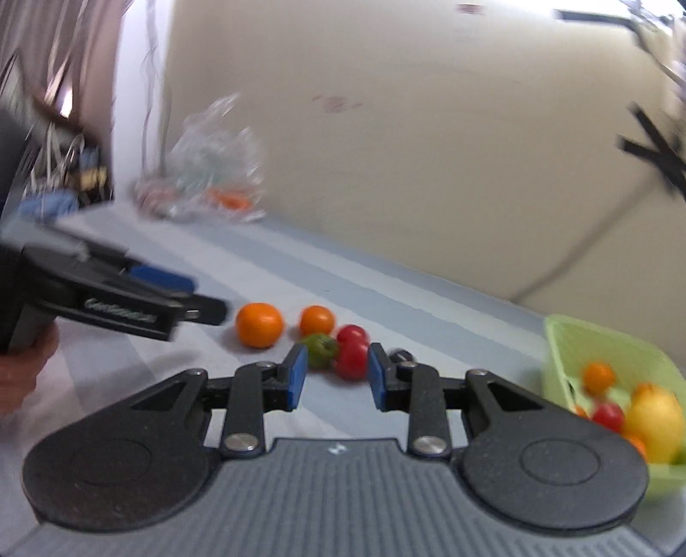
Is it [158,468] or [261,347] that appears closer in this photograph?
[158,468]

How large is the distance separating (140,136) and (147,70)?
0.18 meters

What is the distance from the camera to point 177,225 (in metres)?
0.46

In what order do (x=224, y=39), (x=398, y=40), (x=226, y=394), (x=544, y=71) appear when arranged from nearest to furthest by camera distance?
(x=226, y=394)
(x=544, y=71)
(x=398, y=40)
(x=224, y=39)

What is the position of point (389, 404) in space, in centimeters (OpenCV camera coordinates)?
(1.8, 4.1, 9.4)

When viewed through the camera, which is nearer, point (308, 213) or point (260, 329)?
point (260, 329)

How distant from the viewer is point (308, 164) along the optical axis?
1.618ft

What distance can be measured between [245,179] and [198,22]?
457 mm

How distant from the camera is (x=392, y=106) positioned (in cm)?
39.4

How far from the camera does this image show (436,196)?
0.40 m

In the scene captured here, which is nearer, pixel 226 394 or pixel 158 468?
pixel 158 468

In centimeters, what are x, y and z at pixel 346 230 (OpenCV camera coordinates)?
(2.1, -6.9, 49.3)

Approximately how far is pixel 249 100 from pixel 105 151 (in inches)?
17.35

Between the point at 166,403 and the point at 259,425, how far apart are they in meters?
0.03

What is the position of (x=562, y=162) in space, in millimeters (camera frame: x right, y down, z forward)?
(278, -136, 296)

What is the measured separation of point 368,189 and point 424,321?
0.764 feet

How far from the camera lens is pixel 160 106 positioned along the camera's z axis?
2.184 ft

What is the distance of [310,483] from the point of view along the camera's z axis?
4.6 cm

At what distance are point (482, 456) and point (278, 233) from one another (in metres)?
0.46

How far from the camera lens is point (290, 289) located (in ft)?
1.06

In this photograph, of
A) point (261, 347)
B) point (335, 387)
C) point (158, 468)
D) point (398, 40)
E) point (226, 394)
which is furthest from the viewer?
point (398, 40)

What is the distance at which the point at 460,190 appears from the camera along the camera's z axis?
0.38m

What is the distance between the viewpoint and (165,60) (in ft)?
2.02
